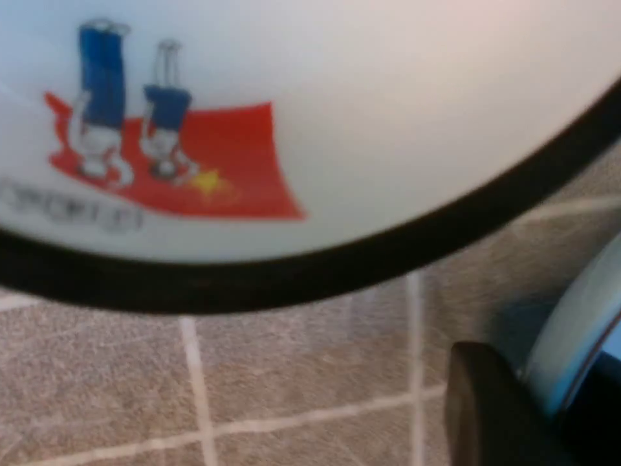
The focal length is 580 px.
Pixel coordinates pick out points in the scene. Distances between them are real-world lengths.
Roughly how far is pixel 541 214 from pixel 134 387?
9.3cm

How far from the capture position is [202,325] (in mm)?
120

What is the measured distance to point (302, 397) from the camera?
0.131 m

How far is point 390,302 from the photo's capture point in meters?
0.126

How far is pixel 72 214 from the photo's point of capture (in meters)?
0.065

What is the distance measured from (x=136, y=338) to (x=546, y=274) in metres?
0.089

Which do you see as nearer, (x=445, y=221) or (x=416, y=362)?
(x=445, y=221)

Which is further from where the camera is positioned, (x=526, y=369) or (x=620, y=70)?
(x=526, y=369)

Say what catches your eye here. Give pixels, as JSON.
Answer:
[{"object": "black-rimmed bowl", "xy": [331, 129]}]

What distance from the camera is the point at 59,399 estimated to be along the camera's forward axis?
0.395ft

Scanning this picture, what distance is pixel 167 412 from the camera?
0.126 meters

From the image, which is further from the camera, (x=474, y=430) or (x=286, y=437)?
(x=286, y=437)

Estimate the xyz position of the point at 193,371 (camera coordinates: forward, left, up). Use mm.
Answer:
(124, 25, -29)

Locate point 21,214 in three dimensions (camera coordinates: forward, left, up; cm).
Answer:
(6.2, 3.1, 0.2)

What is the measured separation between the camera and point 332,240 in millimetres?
66

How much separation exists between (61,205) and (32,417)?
0.248 feet

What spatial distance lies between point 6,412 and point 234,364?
0.048 m

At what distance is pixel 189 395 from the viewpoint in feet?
0.411
